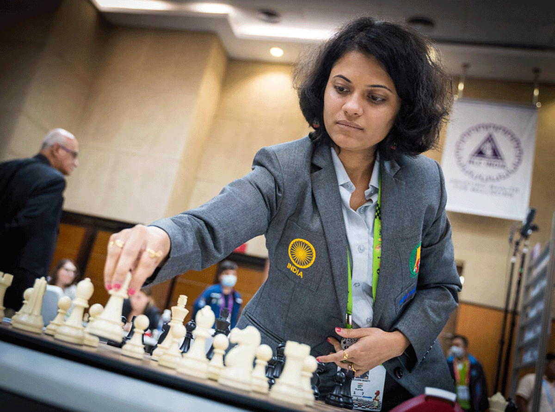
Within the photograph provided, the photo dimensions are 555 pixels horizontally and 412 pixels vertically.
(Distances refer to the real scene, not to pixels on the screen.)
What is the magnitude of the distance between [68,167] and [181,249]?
2600 millimetres

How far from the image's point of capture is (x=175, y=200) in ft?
23.9

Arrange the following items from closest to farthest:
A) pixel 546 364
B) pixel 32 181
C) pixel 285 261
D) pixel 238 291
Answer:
pixel 285 261 → pixel 32 181 → pixel 546 364 → pixel 238 291

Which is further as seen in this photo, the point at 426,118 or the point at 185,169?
the point at 185,169

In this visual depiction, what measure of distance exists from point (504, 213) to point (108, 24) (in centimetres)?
673

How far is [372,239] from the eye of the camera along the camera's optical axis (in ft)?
3.62

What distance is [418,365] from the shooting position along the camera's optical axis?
109 cm

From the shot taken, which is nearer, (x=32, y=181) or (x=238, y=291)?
(x=32, y=181)

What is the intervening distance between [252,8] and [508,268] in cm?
501

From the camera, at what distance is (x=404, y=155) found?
4.06 ft

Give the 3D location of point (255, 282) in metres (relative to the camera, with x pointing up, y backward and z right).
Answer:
(-1.08, -7.00, -0.31)

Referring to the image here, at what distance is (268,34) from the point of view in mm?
7410

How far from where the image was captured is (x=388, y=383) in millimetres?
1091

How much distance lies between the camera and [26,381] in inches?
20.6

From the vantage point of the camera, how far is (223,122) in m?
7.95

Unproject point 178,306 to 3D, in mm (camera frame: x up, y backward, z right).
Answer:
(-204, -1010, -201)

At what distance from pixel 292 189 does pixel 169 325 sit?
1.28 ft

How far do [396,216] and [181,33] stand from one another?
7513 mm

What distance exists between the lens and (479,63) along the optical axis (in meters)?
7.12

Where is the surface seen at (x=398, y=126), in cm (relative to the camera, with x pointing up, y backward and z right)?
(19, -119, 29)

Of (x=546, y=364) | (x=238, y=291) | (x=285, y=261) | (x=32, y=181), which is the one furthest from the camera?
(x=238, y=291)

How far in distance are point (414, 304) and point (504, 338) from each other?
5.90 m

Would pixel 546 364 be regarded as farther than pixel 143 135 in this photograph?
No
